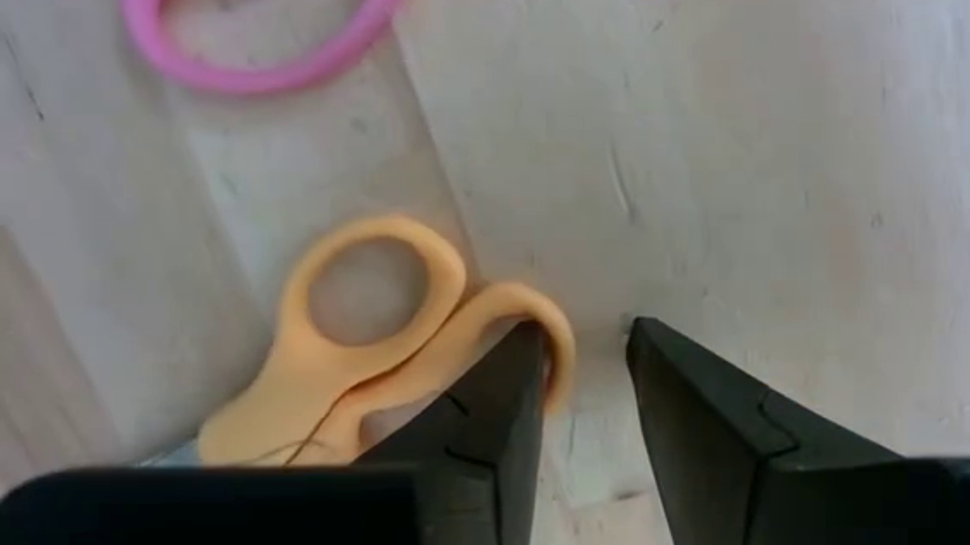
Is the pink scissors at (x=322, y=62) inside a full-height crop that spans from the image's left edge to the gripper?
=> Yes
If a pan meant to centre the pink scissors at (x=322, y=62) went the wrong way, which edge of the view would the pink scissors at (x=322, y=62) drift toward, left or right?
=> Left
